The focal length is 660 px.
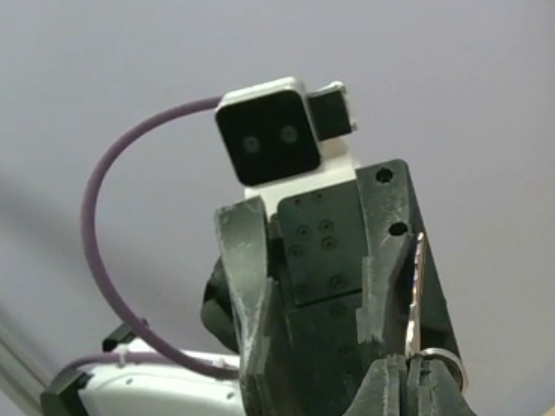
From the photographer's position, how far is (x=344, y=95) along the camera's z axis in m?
0.310

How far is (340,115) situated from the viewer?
1.020ft

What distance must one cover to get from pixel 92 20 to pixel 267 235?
20.42 inches

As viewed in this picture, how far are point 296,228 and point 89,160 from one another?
0.504 meters

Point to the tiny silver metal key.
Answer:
(417, 291)

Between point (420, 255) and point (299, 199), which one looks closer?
point (420, 255)

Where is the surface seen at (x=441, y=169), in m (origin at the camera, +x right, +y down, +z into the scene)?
(0.185, -0.044, 0.725)

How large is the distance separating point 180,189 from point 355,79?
0.734ft

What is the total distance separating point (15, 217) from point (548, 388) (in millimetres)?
637

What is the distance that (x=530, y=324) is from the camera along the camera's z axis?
748 millimetres

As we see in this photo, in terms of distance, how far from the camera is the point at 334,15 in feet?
2.327

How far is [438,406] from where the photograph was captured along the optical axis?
0.099 meters

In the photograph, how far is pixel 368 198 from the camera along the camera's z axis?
273 mm

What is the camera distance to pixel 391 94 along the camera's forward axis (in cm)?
71.9

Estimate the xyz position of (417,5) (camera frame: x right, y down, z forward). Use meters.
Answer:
(0.151, -0.220, 0.703)

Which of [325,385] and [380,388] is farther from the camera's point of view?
[325,385]

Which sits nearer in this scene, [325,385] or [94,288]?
[325,385]

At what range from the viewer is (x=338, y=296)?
269 mm
